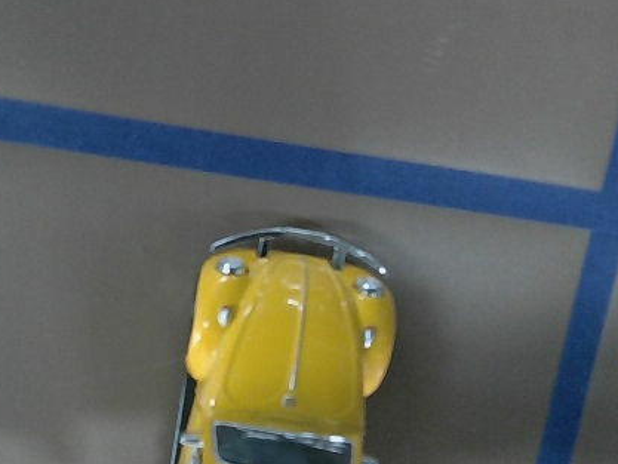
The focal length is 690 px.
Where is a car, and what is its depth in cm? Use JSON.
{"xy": [292, 334], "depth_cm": 15.5}
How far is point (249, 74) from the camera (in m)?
0.17
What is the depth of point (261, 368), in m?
0.15
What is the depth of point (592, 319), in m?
0.19
